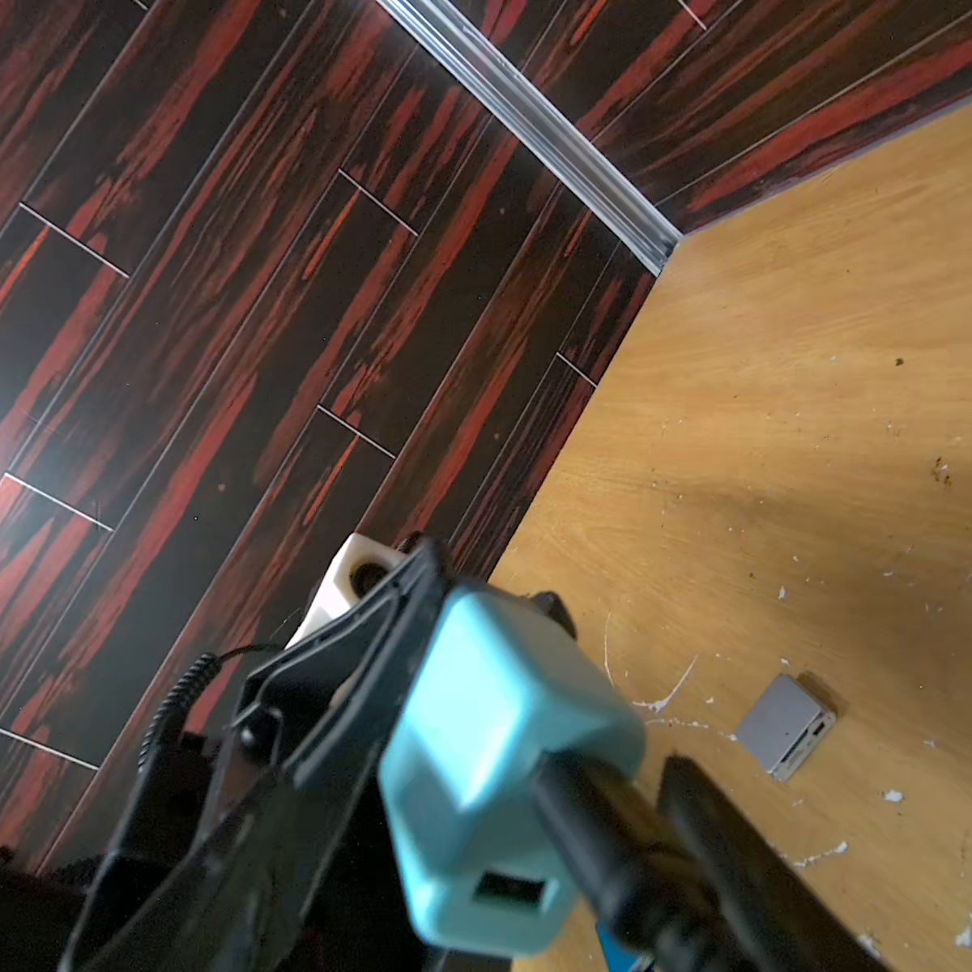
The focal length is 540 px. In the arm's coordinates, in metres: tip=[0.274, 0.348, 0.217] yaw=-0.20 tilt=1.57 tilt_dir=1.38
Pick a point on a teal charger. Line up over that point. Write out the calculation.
Teal charger: at (501, 740)
Spot straight below the gripper: (466, 791)
Gap right in the picture: about 0.022 m
Gap up in the picture: about -0.010 m (measured in the arm's xy plane; from this camera angle, the point appears above the landing spot)
Picture right, in the arm's axes = (cos(yaw), sin(yaw)) = (cos(-0.20), sin(-0.20)) = (0.980, -0.199)
Picture up, in the arm's axes = (-sin(yaw), cos(yaw)) = (0.199, 0.980)
Move = gap right * picture right + gap up * picture up = 0.022 * (0.980, -0.199) + (-0.010) * (0.199, 0.980) = (0.020, -0.014) m
Goal = tip + move = (0.274, 0.348) + (0.020, -0.014) = (0.294, 0.334) m
Distance to move = sqrt(0.020^2 + (-0.014)^2) = 0.024 m
Lined up already (within 0.02 m)? 0.024 >= 0.02, so no
